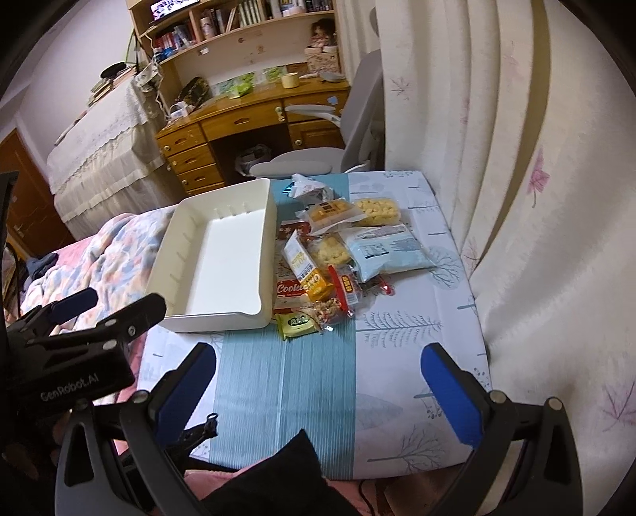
Input: Find an empty white tray and give the pixel. If it isn't there, say 'unknown'.
Output: (223, 319)
Input: Is the point at (503, 186) more in the foreground than the point at (368, 106)? True or false?
Output: true
Input: Looking at this photo, is the point at (243, 106) or the small green packet farther from where the picture was taken? If it isn't there, say 'unknown'.
Output: the point at (243, 106)
Input: Where in the image can you see the pale blue bag? If it isn't there, say 'unknown'.
Output: (388, 250)
